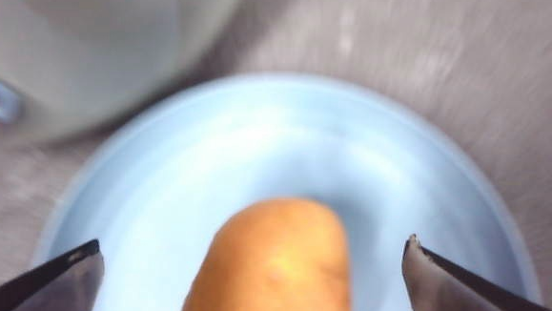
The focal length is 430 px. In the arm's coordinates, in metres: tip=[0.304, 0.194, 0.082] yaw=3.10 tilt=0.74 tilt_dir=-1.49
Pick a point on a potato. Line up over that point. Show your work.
Potato: pixel (271, 299)
Where the gripper would land: (257, 257)
Error right in the image ≈ 0.005 m
Error up in the image ≈ -0.013 m
Image right, in the arm's axes = (cos(yaw), sin(yaw)) = (cos(3.10), sin(3.10)) = (-0.999, 0.042)
Image up, in the arm's axes = (-sin(yaw), cos(yaw)) = (-0.042, -0.999)
Move = error right * image right + error up * image up = 0.005 * (-0.999, 0.042) + (-0.013) * (-0.042, -0.999) = (-0.004, 0.013) m
Goal = tip + move = (0.304, 0.194) + (-0.004, 0.013) = (0.300, 0.207) m
Distance to move = sqrt((-0.004)^2 + 0.013^2) = 0.014 m
Lined up before moving (within 0.02 m)? 0.014 < 0.02, so yes
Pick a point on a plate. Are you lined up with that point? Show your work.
Plate: pixel (133, 217)
Where the gripper would land: (257, 257)
Error right in the image ≈ -0.065 m
Error up in the image ≈ 0.028 m
Image right, in the arm's axes = (cos(yaw), sin(yaw)) = (cos(3.10), sin(3.10)) = (-0.999, 0.042)
Image up, in the arm's axes = (-sin(yaw), cos(yaw)) = (-0.042, -0.999)
Move = error right * image right + error up * image up = -0.065 * (-0.999, 0.042) + 0.028 * (-0.042, -0.999) = (0.064, -0.031) m
Goal = tip + move = (0.304, 0.194) + (0.064, -0.031) = (0.368, 0.163) m
Distance to move = sqrt(0.064^2 + (-0.031)^2) = 0.071 m
Lined up (within 0.02 m)? 0.071 >= 0.02, so no
